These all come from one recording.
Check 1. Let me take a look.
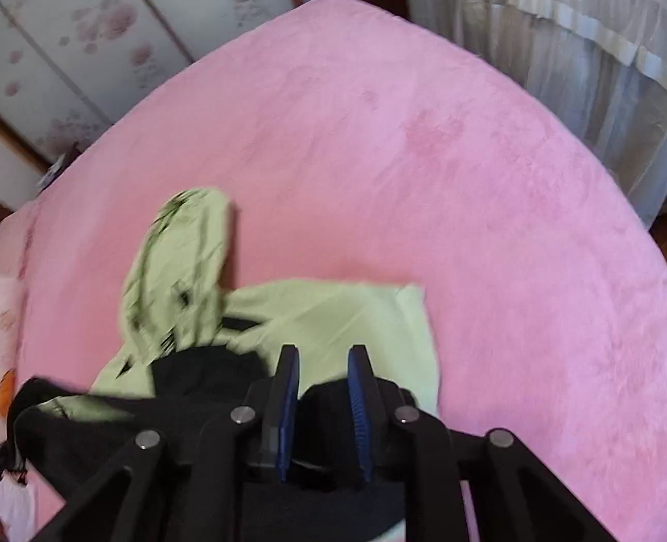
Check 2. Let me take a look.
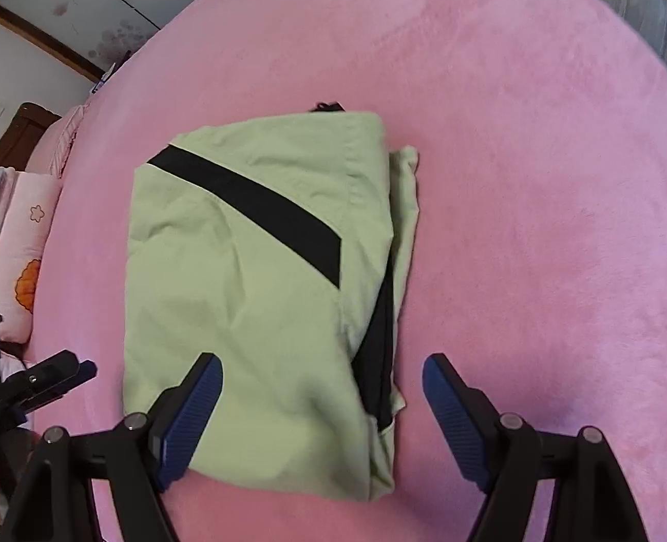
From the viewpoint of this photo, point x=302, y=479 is 16.6 centimeters away.
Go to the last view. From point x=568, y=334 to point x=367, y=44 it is 32.1 centimeters.
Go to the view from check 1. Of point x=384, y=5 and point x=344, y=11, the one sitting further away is point x=384, y=5.
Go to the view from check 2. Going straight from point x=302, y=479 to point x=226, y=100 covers 42.9 centimeters.
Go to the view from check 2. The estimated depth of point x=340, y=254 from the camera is 18.9 centimeters.
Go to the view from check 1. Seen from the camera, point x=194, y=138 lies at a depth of 62.2 centimeters.
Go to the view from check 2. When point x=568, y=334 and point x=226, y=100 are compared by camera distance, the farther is point x=226, y=100.
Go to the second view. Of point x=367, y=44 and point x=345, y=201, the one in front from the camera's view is point x=345, y=201.
